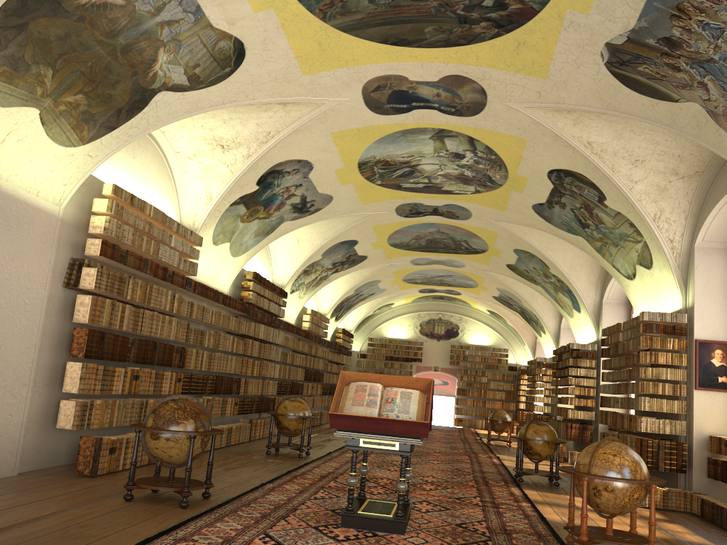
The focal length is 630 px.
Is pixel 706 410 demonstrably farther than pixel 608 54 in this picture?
Yes

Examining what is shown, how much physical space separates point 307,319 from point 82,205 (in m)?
15.5

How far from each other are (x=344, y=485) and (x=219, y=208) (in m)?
7.08

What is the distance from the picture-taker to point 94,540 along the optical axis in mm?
6393

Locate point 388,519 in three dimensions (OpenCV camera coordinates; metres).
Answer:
(0.31, 2.91, 7.80)

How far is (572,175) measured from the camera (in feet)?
45.3

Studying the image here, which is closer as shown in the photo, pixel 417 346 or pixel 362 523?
pixel 362 523

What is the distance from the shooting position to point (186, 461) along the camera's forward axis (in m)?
8.67

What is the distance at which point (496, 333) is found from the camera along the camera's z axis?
126 ft

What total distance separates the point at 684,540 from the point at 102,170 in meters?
11.3

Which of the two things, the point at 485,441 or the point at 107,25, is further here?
the point at 485,441

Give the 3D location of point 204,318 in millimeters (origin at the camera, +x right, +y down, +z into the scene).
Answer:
(-3752, 782, 14817)

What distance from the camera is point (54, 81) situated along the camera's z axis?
8.65 metres

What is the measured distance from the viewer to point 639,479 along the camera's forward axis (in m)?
7.62

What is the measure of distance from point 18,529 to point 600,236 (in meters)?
13.7

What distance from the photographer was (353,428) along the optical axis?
7942 mm

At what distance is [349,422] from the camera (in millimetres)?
7890

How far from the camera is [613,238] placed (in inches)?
595

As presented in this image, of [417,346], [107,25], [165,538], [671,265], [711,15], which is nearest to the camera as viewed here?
[165,538]

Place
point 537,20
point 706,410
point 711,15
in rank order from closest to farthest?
point 711,15
point 537,20
point 706,410

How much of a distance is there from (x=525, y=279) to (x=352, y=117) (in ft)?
45.7

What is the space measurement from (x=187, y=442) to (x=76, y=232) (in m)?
4.53

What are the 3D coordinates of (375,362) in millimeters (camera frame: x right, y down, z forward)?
(755, 4737, 38262)
